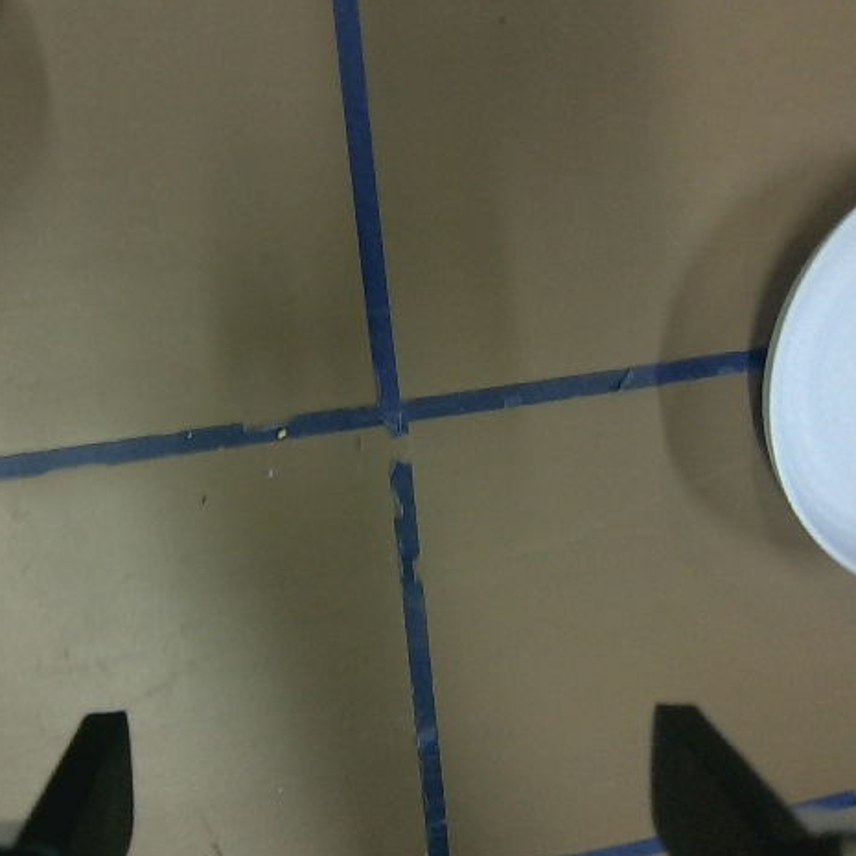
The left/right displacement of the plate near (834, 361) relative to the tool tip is 23 centimetres to the right.
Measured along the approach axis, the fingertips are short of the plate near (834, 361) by 25 centimetres.
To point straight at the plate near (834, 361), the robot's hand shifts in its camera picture up.
